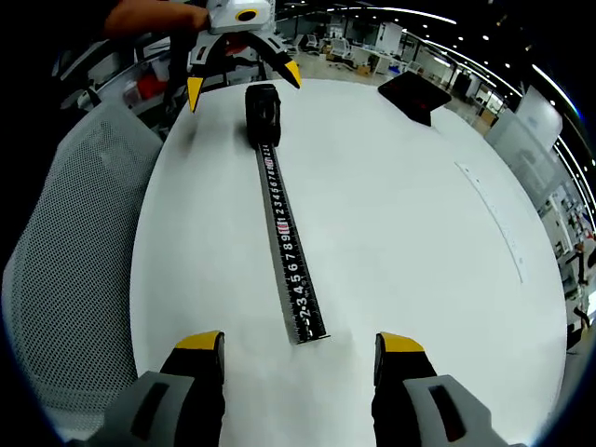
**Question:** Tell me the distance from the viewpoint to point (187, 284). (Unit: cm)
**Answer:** 15.8 cm

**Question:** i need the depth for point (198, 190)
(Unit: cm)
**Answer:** 21.4 cm

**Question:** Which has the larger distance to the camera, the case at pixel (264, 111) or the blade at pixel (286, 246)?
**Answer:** The case

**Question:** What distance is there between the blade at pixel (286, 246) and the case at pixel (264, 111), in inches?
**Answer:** 7.2 in

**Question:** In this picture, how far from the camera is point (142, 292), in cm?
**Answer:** 14.7 cm

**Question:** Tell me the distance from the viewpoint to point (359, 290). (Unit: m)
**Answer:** 0.166 m

